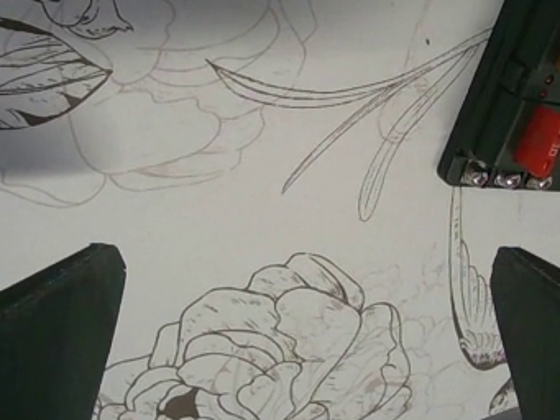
1. camera to point (557, 314) distance pls
[m]
0.110 meters
2. camera to point (81, 263) distance pls
[m]
0.130 meters
3. camera to point (339, 214) distance pls
[m]
0.209 meters
4. camera to point (521, 363) distance pls
[m]
0.129 meters
